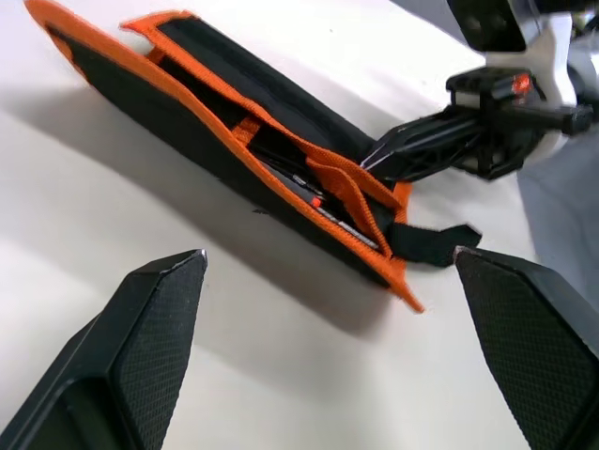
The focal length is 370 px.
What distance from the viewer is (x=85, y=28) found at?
12.9 centimetres

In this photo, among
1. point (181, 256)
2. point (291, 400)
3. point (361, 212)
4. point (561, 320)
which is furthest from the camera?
point (361, 212)

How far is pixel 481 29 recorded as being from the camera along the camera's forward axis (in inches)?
7.73

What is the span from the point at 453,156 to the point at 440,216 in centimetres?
3.7

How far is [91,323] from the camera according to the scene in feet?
0.219

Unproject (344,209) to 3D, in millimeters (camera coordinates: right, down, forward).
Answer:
(22, -8, 180)

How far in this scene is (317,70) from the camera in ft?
0.922

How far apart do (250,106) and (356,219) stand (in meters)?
0.076

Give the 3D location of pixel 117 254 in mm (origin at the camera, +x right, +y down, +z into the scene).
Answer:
(-61, 10, 125)

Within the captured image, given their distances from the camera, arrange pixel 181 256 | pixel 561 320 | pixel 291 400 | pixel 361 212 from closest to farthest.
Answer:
1. pixel 561 320
2. pixel 181 256
3. pixel 291 400
4. pixel 361 212

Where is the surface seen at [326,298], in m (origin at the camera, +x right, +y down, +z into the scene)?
(0.011, 0.030, 0.153)

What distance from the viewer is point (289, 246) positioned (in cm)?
16.1

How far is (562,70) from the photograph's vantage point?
19.4 cm

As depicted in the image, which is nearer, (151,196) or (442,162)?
(151,196)

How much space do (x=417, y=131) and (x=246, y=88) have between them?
0.312 feet

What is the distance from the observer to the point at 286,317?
0.459 feet

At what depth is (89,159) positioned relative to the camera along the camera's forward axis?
0.145 metres

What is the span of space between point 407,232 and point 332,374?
0.084 meters

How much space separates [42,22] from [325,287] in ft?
0.499

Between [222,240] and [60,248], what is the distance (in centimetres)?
5.5

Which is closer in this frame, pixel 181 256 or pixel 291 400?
pixel 181 256

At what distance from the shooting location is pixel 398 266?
0.178m
